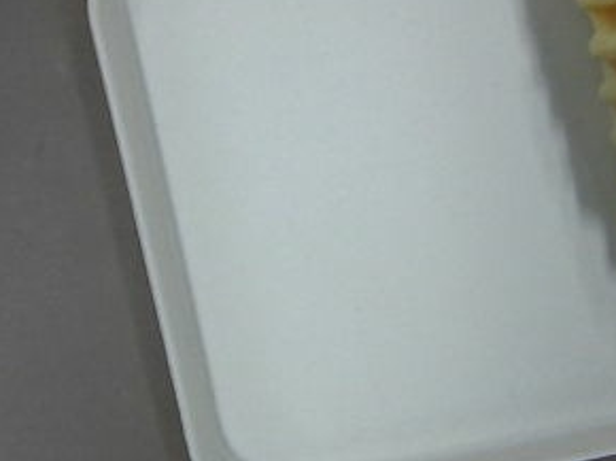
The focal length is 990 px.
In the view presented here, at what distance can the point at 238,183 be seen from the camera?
0.334m

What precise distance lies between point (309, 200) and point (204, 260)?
41 millimetres

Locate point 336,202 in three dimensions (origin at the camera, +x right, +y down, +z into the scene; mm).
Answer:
(10, -10, 339)

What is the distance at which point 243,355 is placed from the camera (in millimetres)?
355

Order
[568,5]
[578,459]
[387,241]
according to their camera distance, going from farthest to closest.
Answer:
[578,459]
[387,241]
[568,5]

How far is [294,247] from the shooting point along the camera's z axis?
0.343 m

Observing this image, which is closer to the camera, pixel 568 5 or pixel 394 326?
pixel 568 5

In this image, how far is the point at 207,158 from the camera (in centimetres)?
33.1

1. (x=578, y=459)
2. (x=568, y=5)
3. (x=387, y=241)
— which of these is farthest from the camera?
(x=578, y=459)

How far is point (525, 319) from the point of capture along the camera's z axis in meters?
0.358

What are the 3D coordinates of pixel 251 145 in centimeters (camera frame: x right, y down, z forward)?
(-1.9, -2.9, 33.1)

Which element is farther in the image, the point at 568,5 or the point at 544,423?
the point at 544,423

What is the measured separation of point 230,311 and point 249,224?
33 mm

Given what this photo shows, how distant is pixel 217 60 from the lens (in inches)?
12.61

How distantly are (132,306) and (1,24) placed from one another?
0.106 meters

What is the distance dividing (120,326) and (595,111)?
180 millimetres

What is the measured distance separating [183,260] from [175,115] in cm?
5.1

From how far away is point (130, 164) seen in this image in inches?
12.70

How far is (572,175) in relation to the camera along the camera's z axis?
34.3cm

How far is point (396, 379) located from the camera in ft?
1.188

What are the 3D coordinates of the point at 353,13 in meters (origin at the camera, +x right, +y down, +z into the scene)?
(0.015, -0.071, 0.319)

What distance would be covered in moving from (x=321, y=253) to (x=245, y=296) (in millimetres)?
31

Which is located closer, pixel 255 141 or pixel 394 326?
pixel 255 141
